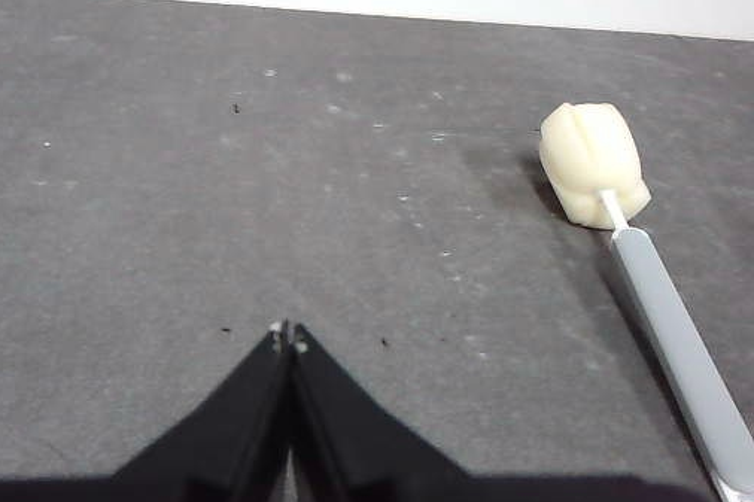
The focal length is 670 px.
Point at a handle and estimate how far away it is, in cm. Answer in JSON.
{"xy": [721, 437], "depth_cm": 26.5}
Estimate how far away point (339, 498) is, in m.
0.079
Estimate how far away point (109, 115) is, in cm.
48.7
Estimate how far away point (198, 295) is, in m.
0.327
